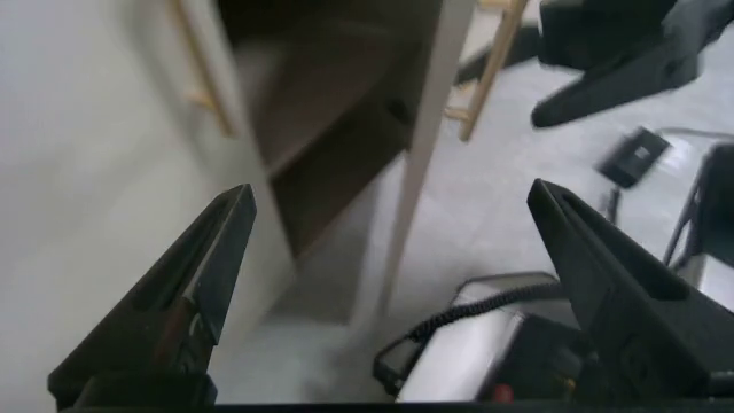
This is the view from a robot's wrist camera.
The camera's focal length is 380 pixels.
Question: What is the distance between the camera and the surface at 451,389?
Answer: 20.7in

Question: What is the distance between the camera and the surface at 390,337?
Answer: 31.2in

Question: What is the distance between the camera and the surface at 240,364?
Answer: 29.5in

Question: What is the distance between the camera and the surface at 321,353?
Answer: 30.3in

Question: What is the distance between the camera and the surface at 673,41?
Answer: 6.9in

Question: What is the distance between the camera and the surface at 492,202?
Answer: 38.2in

